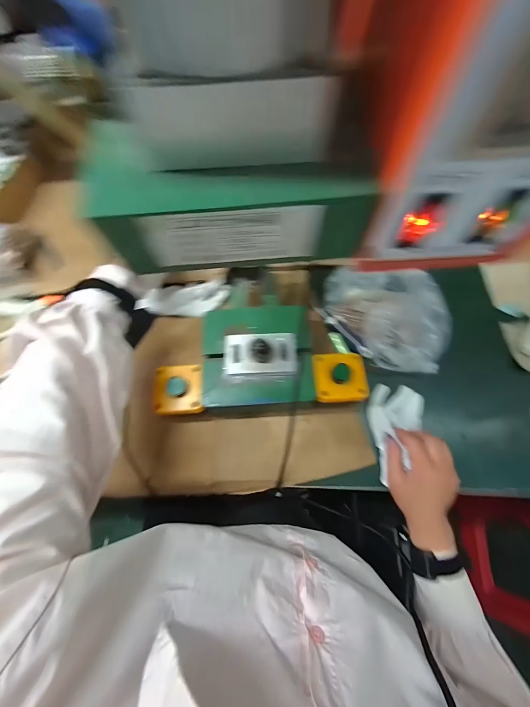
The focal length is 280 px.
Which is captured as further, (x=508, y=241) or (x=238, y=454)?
(x=238, y=454)

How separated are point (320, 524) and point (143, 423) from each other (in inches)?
12.87

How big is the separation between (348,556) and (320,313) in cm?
35.5

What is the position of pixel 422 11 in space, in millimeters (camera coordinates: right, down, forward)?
(43, -93, 77)

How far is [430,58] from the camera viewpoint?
8.3cm

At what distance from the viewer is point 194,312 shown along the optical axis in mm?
512

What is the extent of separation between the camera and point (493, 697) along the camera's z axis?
0.933 ft

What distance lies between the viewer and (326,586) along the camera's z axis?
270 millimetres

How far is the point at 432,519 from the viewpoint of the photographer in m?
0.364

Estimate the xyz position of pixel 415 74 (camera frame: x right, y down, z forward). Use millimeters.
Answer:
(46, -85, 86)

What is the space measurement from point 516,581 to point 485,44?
3.704 ft

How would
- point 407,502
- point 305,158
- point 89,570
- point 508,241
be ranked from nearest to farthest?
1. point 305,158
2. point 508,241
3. point 89,570
4. point 407,502

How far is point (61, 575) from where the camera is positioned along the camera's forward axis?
182mm

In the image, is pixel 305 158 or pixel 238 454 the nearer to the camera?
pixel 305 158

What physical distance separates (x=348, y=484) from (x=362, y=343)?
215mm

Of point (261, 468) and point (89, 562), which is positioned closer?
point (89, 562)

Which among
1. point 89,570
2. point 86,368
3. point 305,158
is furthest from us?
point 86,368

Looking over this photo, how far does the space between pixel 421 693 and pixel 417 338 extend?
0.407 meters

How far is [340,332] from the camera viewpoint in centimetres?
47.5

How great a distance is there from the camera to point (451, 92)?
0.281 feet

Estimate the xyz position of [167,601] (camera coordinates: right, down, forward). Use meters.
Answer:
(-0.073, 0.186, 0.211)

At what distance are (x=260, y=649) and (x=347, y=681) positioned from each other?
2.49 inches

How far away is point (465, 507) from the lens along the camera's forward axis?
0.872 meters
